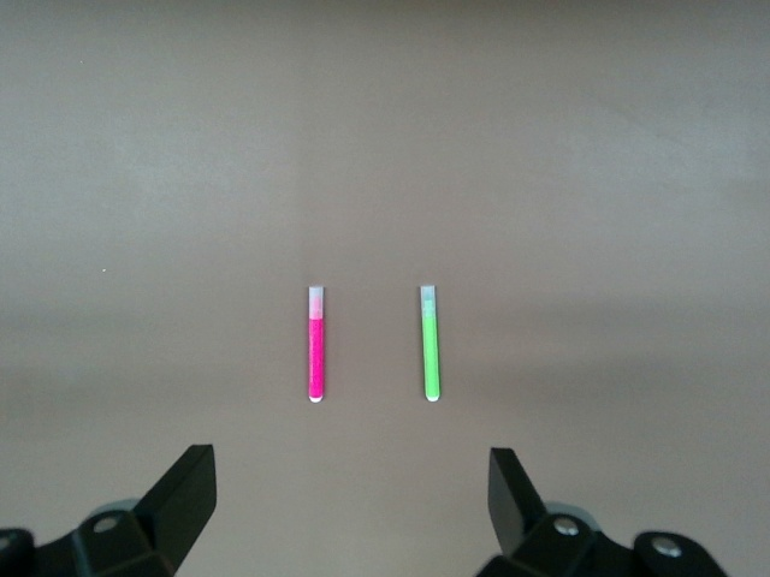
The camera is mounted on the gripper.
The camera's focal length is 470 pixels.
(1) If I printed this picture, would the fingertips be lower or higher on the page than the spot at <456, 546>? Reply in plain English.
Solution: In the picture, the fingertips appear higher than the spot at <456, 546>.
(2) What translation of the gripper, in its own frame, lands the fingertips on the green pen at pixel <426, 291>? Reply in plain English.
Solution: 5.7 cm to the right, 1.7 cm up and 35.8 cm forward, gripper frame.
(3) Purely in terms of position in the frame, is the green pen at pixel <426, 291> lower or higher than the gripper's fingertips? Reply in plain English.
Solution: In the frame, the green pen at pixel <426, 291> appears higher than the gripper's fingertips.
